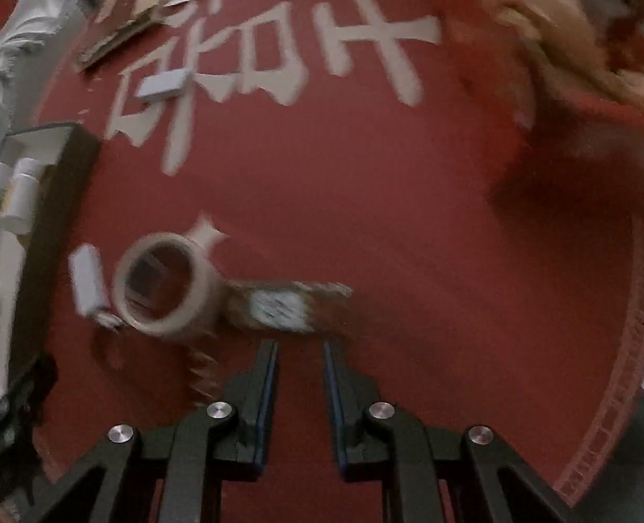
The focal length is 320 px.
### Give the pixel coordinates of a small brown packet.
<282, 308>

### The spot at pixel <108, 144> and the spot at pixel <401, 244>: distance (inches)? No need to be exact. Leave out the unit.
9

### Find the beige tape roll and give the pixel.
<164, 282>

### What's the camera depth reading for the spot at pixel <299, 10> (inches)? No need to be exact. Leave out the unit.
8

